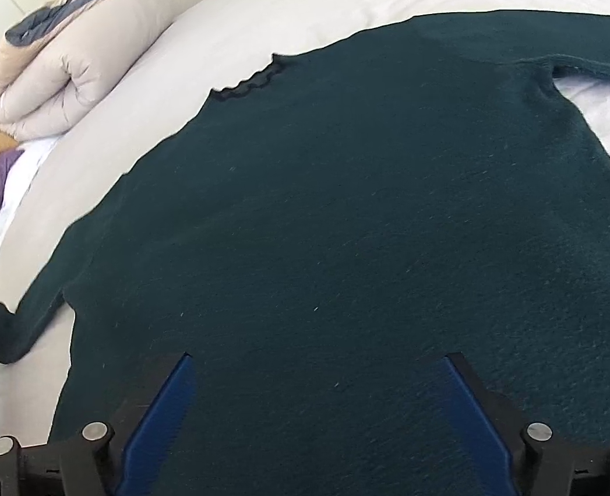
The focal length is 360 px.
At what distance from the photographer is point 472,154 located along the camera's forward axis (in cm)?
24.8

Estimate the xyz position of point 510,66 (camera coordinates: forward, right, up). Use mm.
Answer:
(267, 191, 175)

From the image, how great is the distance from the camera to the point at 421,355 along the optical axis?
0.19 m

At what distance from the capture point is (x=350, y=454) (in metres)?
0.18

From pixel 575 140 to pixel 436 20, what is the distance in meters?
0.26

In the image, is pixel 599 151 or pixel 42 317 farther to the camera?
pixel 42 317

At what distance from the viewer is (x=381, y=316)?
0.22m

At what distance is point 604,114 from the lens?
0.674 feet

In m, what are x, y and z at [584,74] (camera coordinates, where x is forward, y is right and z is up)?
(0.230, 0.257, 0.167)

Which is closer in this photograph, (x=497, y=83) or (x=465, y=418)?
(x=465, y=418)

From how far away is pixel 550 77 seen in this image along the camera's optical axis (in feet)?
0.79

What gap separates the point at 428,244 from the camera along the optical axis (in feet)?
0.75

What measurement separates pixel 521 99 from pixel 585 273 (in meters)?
0.17

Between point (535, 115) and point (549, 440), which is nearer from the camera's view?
point (549, 440)

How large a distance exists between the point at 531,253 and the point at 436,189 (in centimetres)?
8.6

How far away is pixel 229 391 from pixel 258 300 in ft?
0.24

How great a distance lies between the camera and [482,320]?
0.18m

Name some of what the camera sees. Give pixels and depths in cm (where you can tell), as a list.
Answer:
- sweater (385, 234): 25.0 cm
- neckline (251, 86)
